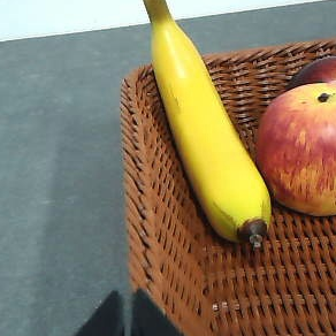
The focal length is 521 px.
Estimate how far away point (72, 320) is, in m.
0.277
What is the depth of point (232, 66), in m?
0.400
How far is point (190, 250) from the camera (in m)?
0.281
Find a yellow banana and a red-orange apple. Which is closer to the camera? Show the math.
Yellow banana: at (206, 128), depth ≈ 32.2 cm
Red-orange apple: at (321, 148), depth ≈ 27.7 cm
Compare the depths: 27.7 < 32.2
Closer to the camera: red-orange apple
